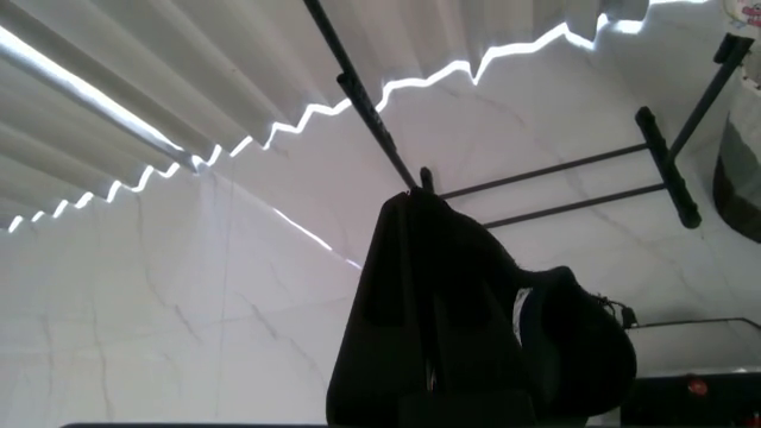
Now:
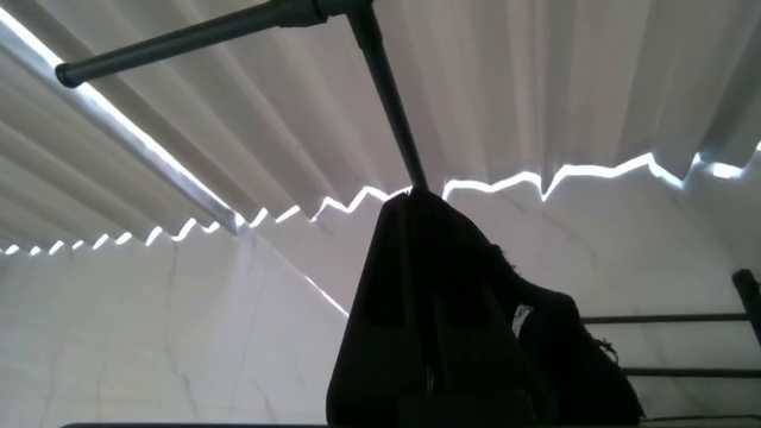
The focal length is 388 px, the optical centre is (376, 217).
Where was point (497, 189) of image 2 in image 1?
[432, 82]
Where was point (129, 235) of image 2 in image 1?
[89, 196]
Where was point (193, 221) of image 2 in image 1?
[150, 169]
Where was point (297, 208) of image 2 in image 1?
[250, 138]
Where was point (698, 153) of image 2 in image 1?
[604, 14]
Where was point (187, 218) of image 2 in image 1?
[143, 166]
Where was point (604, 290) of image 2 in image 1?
[534, 151]
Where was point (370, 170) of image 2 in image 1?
[309, 84]
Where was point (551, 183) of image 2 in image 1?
[479, 67]
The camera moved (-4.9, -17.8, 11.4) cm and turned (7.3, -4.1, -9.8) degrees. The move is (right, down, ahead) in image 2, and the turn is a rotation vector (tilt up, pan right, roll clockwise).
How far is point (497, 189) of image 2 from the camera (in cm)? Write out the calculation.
In image 1: (432, 82)
Lens distortion: small
Corrected for the turn = (432, 82) rotated by (-7.3, 4.1, 9.8) degrees = (476, 147)
Parallax in y = 147 - 189 = -42 px
Pixels from centre = 147 - 217 = -70 px
Depth = (focal length · move down - pixels from centre · move ahead) / parallax = (388 · (-17.8) - (-70) · 11.4) / (-42) = (-6906.4 - (-798)) / (-42) = -6108.4 / (-42) = 145.4 cm
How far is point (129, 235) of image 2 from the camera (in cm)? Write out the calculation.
In image 1: (89, 196)
Lens distortion: small
Corrected for the turn = (89, 196) rotated by (-7.3, 4.1, 9.8) degrees = (135, 201)
Parallax in y = 201 - 235 = -34 px
Pixels from centre = 201 - 217 = -16 px
Depth = (focal length · move down - pixels from centre · move ahead) / parallax = (388 · (-17.8) - (-16) · 11.4) / (-34) = (-6906.4 - (-182.4)) / (-34) = -6724 / (-34) = 197.8 cm
